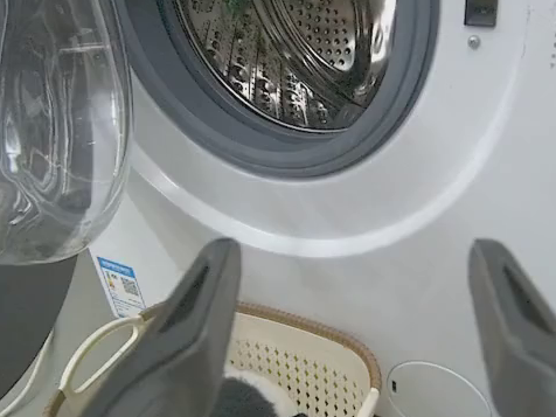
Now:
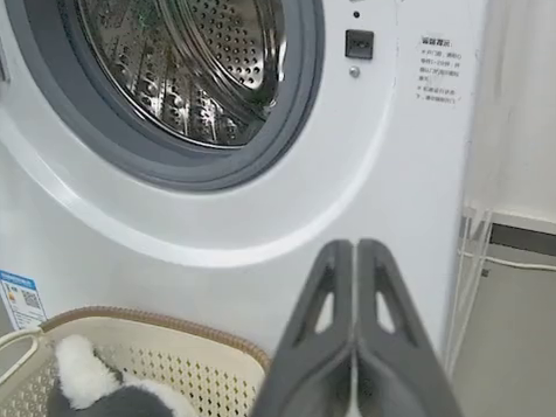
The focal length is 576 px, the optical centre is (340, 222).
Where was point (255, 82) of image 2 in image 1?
[346, 64]
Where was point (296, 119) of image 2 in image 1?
[406, 97]
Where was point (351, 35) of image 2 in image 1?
[471, 0]
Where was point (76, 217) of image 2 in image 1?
[174, 206]
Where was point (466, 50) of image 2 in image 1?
out of view
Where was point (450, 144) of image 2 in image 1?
out of view
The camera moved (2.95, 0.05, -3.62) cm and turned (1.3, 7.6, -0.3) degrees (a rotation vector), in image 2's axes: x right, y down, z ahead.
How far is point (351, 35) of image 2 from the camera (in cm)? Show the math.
Match in image 1: (471, 0)
Lens distortion: small
Corrected for the turn = (471, 0) rotated by (-1.3, -7.6, 0.3) degrees = (393, 20)
Parallax in x = 393 − 351 = 42 px
Pixels from centre = 393 − 340 = 53 px
Depth = (focal length × move right − pixels from centre × move ahead) ÷ parallax = (576 × 2.95 − 53 × (-3.62)) ÷ 42 = (1699.2 − (-191.86)) ÷ 42 = 1891.06 ÷ 42 = 45.0 cm
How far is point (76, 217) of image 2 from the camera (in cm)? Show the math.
Match in image 1: (174, 206)
Lens distortion: small
Corrected for the turn = (174, 206) rotated by (-1.3, -7.6, 0.3) degrees = (88, 218)
Parallax in x = 88 − 76 = 12 px
Pixels from centre = 88 − 340 = -252 px
Depth = (focal length × move right − pixels from centre × move ahead) ÷ parallax = (576 × 2.95 − (-252) × (-3.62)) ÷ 12 = (1699.2 − 912.24) ÷ 12 = 786.96 ÷ 12 = 65.6 cm
